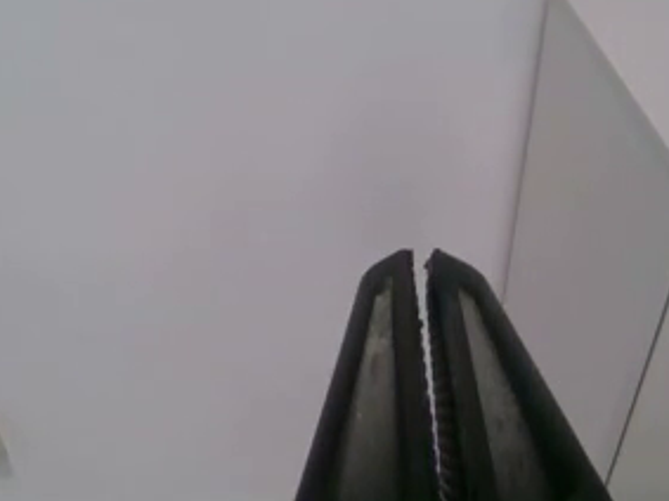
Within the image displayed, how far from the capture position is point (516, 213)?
62.5cm

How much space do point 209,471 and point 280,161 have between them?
0.389 meters

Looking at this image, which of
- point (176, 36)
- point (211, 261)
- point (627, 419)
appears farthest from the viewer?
point (211, 261)

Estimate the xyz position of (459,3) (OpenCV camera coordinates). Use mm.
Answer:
(84, -165, 528)

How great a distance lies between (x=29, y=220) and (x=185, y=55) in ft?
0.643

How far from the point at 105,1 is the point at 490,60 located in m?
0.263

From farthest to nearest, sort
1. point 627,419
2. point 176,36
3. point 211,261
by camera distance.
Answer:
point 211,261, point 176,36, point 627,419

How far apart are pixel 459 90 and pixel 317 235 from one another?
0.163m

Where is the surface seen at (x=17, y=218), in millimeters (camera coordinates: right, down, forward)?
(-252, -25, 625)

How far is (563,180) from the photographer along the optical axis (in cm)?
48.5

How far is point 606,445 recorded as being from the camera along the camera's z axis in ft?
1.340

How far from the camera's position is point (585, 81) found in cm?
43.8

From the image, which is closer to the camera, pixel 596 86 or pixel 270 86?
pixel 596 86

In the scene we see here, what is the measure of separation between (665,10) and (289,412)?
1.631 feet

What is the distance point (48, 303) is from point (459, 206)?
362mm

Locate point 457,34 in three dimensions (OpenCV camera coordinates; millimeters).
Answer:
(84, -147, 539)

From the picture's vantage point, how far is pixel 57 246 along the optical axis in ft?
2.102

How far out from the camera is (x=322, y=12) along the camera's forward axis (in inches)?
20.91

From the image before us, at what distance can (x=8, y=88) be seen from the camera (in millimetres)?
559

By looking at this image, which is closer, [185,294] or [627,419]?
[627,419]

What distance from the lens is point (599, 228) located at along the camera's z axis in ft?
1.374

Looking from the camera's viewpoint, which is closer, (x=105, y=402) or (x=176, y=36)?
(x=176, y=36)

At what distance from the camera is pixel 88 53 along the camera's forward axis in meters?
0.544
